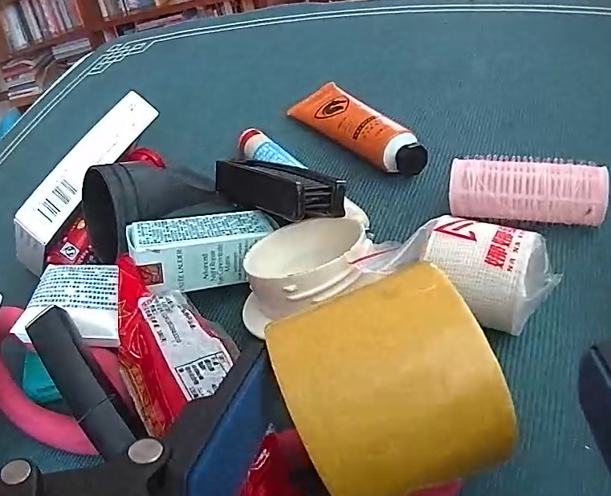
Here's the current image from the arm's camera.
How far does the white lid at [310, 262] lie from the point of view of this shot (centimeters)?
18.4
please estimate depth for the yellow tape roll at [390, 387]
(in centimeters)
10.2
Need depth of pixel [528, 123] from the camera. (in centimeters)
25.4
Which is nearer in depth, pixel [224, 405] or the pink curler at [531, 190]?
pixel [224, 405]
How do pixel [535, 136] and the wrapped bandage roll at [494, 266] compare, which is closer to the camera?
wrapped bandage roll at [494, 266]
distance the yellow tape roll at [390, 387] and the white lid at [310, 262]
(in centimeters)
8.7
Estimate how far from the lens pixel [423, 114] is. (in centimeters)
28.5
